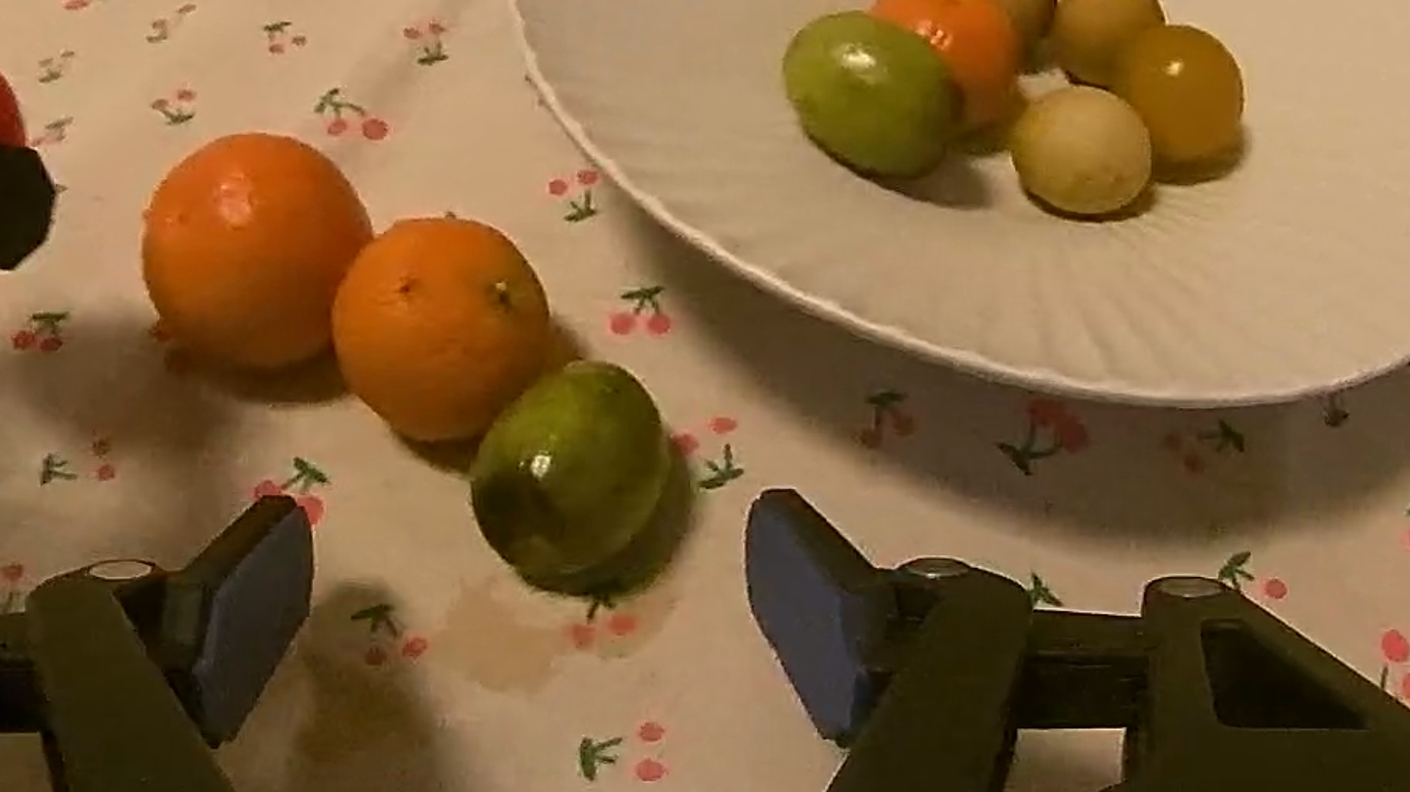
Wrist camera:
Would a ruler show the green fruit as wider than 0.6 inches? (yes/no)
yes
How much distance lies between the white ribbed plate seen at (1307,314) and the green fruit seen at (570,474), point to point? Report lengths in inches.
Straight-line distance, the white ribbed plate to the green fruit: 4.8 inches.
